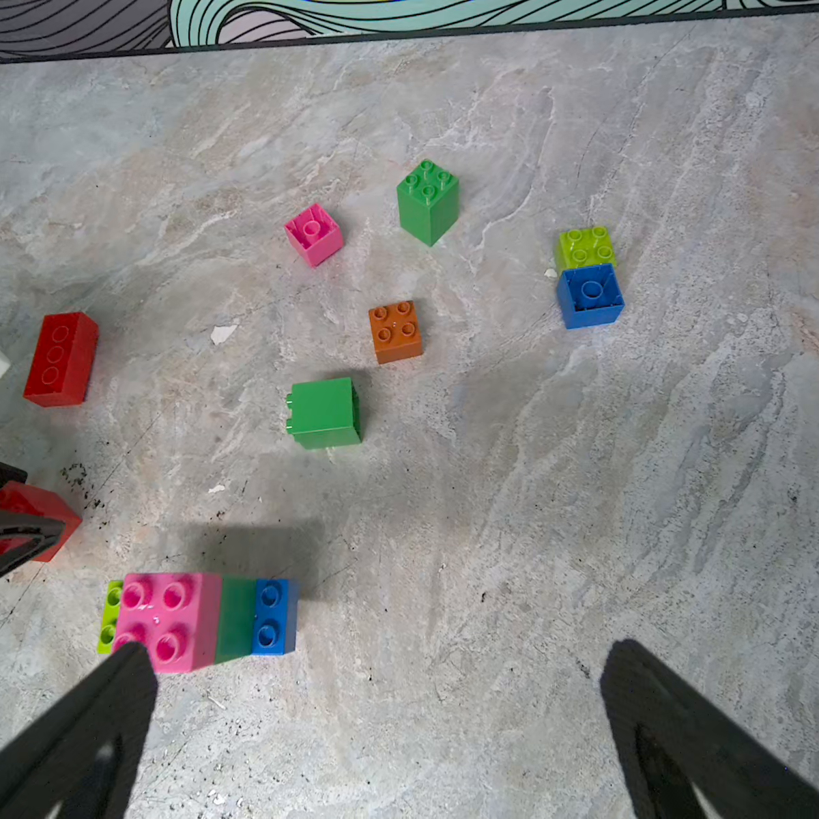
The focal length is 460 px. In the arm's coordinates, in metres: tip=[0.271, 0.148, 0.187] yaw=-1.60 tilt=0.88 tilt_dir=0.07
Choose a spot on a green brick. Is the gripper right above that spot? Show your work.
Green brick: pixel (430, 189)
Going straight down, the gripper lands at: (409, 637)
Gap right in the image ≈ 0.024 m
Gap up in the image ≈ 0.275 m
Image right, in the arm's axes = (cos(yaw), sin(yaw)) = (cos(-1.60), sin(-1.60)) = (-0.029, -1.000)
Image up, in the arm's axes = (-sin(yaw), cos(yaw)) = (1.000, -0.029)
Move = gap right × image right + gap up × image up = 0.024 × (-0.029, -1.000) + 0.275 × (1.000, -0.029) = (0.274, -0.032) m
New position = tip + move = (0.271, 0.148) + (0.274, -0.032) = (0.545, 0.116) m
Distance to move = √(0.274² + (-0.032)²) = 0.276 m
Lined up (within 0.02 m)? 0.276 ≥ 0.02, so no
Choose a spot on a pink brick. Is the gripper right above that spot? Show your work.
Pink brick: pixel (166, 604)
Going straight down, the gripper lands at: (409, 637)
Gap right in the image ≈ -0.084 m
Gap up in the image ≈ 0.013 m
Image right, in the arm's axes = (cos(yaw), sin(yaw)) = (cos(-1.60), sin(-1.60)) = (-0.029, -1.000)
Image up, in the arm's axes = (-sin(yaw), cos(yaw)) = (1.000, -0.029)
Move = gap right × image right + gap up × image up = -0.084 × (-0.029, -1.000) + 0.013 × (1.000, -0.029) = (0.015, 0.084) m
New position = tip + move = (0.271, 0.148) + (0.015, 0.084) = (0.286, 0.232) m
Distance to move = √(0.015² + 0.084²) = 0.085 m
Lined up (within 0.02 m)? 0.085 ≥ 0.02, so no
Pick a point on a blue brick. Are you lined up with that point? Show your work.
Blue brick: pixel (590, 297)
Going straight down, the gripper lands at: (409, 637)
Gap right in the image ≈ 0.129 m
Gap up in the image ≈ 0.201 m
Image right, in the arm's axes = (cos(yaw), sin(yaw)) = (cos(-1.60), sin(-1.60)) = (-0.029, -1.000)
Image up, in the arm's axes = (-sin(yaw), cos(yaw)) = (1.000, -0.029)
Move = gap right × image right + gap up × image up = 0.129 × (-0.029, -1.000) + 0.201 × (1.000, -0.029) = (0.197, -0.135) m
New position = tip + move = (0.271, 0.148) + (0.197, -0.135) = (0.468, 0.013) m
Distance to move = √(0.197² + (-0.135)²) = 0.239 m
Lined up (within 0.02 m)? 0.239 ≥ 0.02, so no
